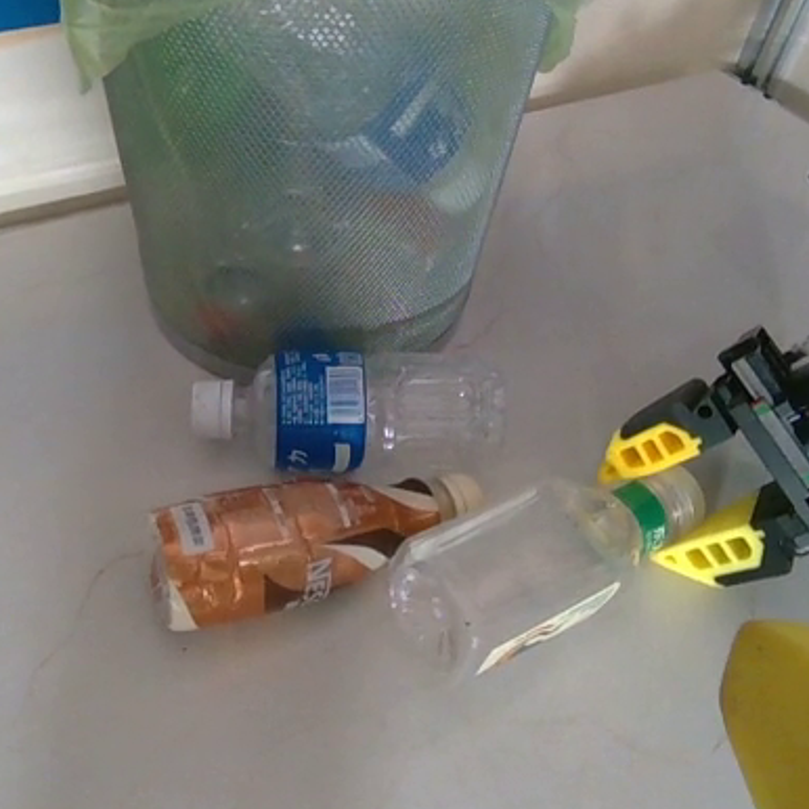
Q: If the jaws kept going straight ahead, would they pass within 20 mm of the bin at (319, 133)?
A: yes
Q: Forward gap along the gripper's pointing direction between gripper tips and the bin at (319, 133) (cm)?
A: 29.0 cm
